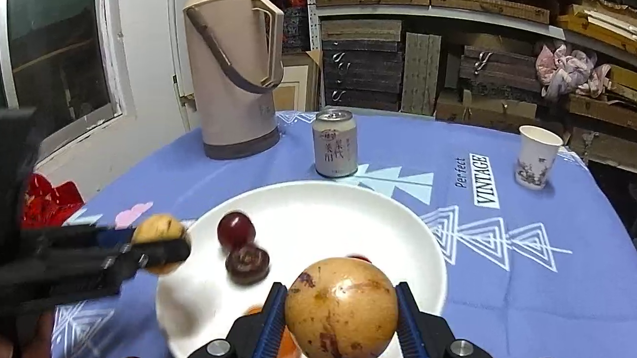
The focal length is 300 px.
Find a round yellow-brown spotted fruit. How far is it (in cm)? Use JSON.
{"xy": [341, 310], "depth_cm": 9.5}
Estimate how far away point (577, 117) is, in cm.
94.4
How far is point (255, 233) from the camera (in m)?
0.300
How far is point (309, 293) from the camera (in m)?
0.101
